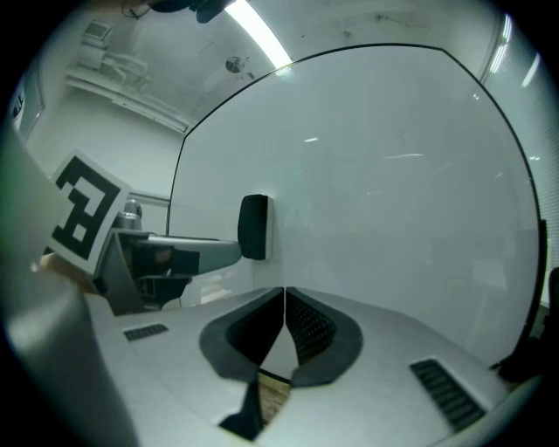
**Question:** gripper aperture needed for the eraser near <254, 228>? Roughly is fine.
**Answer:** 60 mm.

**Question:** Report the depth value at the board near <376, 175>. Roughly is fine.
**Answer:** 160 mm.

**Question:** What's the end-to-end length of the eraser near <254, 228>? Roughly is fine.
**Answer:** 106 mm.

